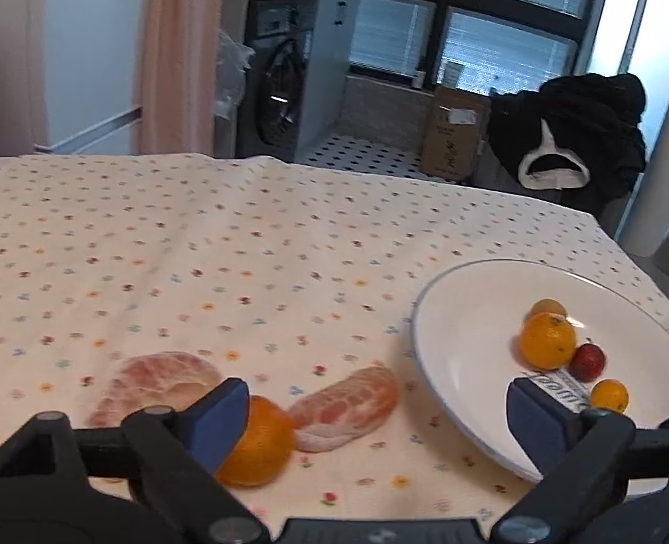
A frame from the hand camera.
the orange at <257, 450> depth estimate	8.0 inches
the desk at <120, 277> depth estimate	13.2 inches
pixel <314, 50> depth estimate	82.0 inches
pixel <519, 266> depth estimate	13.8 inches
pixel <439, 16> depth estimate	96.5 inches
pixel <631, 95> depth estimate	42.7 inches
